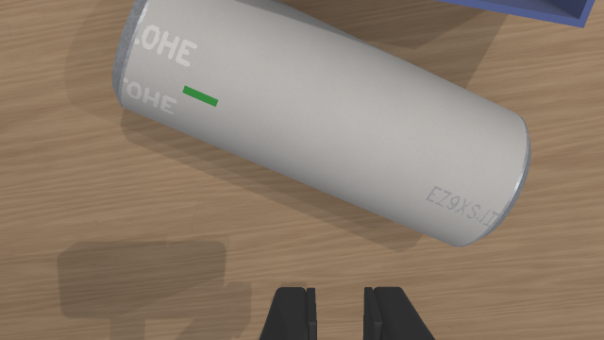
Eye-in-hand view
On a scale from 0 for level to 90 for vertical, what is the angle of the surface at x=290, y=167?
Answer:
36 deg
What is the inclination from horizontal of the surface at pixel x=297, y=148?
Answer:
13 deg
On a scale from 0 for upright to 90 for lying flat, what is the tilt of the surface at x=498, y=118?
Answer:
18 deg
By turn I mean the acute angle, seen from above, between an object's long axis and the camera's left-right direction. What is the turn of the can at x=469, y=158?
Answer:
24 deg
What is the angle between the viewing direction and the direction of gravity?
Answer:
28 deg
